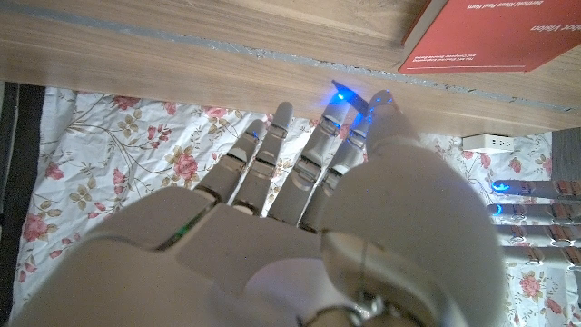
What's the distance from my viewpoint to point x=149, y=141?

49.5 cm

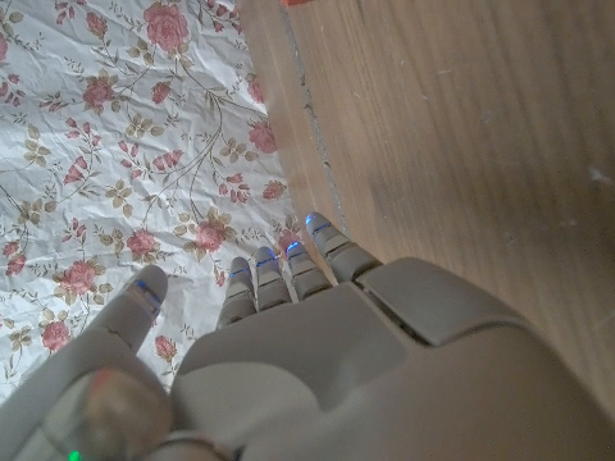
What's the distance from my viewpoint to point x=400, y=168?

18.7 cm

